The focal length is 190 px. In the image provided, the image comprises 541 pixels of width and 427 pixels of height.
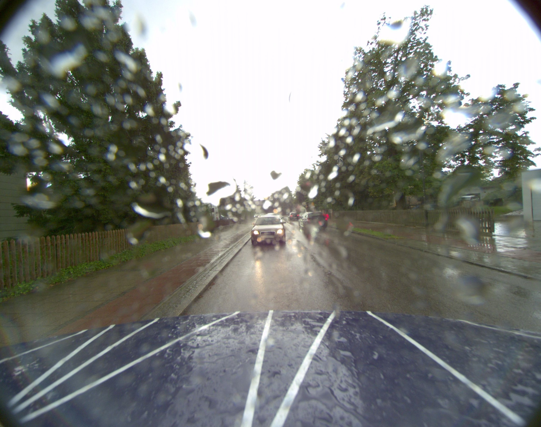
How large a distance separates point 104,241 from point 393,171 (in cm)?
1681

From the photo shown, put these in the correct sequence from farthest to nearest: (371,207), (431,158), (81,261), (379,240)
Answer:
(371,207), (431,158), (379,240), (81,261)

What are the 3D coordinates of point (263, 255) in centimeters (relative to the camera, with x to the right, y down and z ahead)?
(-35, 166, 789)

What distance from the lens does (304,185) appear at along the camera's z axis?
1711 inches

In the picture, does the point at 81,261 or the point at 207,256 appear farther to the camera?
the point at 207,256

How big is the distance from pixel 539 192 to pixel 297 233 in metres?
12.7

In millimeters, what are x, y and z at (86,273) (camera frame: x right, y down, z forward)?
(-4883, 1526, 5006)

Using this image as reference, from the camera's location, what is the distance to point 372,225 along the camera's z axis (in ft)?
50.0

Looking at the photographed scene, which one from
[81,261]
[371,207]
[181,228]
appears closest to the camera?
[81,261]

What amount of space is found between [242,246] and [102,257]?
518 centimetres

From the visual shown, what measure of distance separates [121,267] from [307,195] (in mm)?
41057

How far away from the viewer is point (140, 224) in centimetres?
1070

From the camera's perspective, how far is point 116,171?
663 cm

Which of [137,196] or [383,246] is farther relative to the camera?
[383,246]

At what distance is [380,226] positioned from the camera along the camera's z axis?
14.7 metres

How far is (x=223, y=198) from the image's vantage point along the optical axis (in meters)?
38.5

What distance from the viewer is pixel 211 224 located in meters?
15.9

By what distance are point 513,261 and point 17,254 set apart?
1163 centimetres

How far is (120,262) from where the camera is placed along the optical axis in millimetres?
6079

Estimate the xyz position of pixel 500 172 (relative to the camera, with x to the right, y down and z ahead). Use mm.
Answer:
(16202, -3063, 13443)

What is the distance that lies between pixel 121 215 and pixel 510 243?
1448 cm

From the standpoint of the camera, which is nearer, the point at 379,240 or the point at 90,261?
the point at 90,261

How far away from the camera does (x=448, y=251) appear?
6634mm
